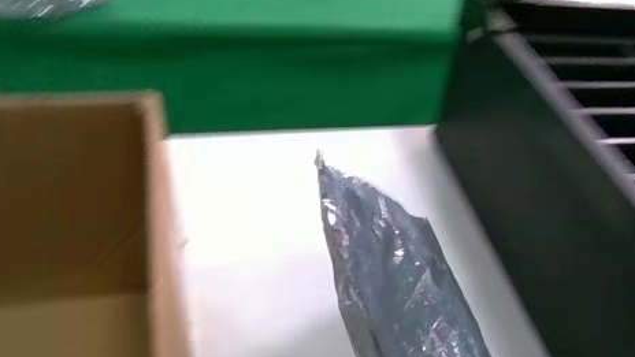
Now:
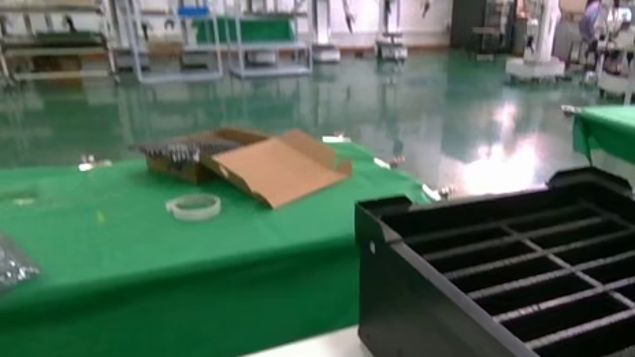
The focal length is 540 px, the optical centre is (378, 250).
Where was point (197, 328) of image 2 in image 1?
[261, 99]
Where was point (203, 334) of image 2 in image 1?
[266, 106]
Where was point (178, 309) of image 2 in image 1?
[244, 74]
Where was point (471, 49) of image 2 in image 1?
out of view
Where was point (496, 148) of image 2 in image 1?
out of view
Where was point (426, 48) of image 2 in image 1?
out of view
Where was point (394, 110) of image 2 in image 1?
out of view
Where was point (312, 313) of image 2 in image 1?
[380, 110]
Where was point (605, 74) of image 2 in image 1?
out of view
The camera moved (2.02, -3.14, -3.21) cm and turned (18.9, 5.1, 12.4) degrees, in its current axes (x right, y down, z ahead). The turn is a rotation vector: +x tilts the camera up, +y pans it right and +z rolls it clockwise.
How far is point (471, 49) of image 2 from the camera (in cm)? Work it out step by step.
Match in image 1: out of view, so can't triangulate
Depth ≈ 782.8 cm
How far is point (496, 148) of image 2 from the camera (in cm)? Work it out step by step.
Match in image 1: out of view, so can't triangulate
Depth ≈ 397.3 cm
